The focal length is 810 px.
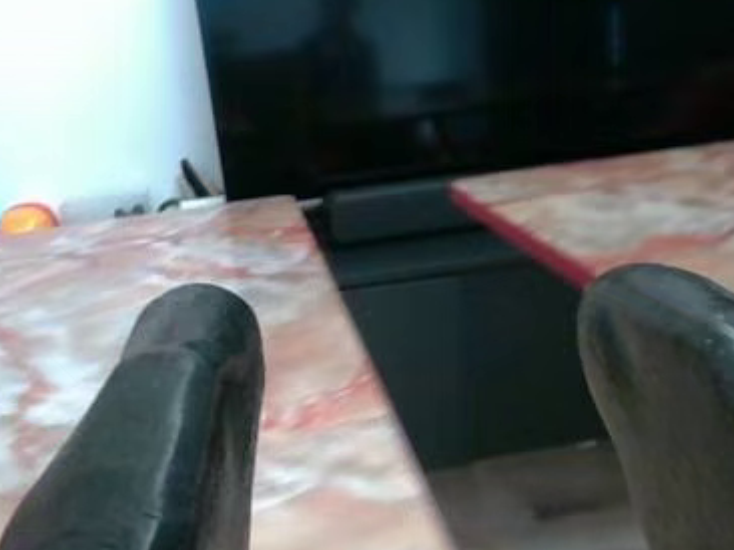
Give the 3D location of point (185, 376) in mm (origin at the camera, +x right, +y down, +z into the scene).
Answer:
(-16, 9, 70)

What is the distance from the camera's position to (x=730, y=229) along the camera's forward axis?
27.50 inches

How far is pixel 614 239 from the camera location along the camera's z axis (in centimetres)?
69.0

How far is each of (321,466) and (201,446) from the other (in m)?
0.280

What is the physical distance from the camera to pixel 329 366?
1.483ft

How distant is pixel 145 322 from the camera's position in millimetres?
89

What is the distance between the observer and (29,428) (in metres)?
0.400

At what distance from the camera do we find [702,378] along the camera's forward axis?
72 millimetres

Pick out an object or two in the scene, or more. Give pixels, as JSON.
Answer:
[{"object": "dark screen", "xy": [502, 15]}]

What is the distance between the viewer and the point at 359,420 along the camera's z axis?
0.376 m

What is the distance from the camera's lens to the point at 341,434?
36.3 centimetres

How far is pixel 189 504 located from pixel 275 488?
27.2cm

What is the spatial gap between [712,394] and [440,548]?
22.3cm

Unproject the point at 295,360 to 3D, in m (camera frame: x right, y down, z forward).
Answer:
(-0.042, 0.050, 0.464)
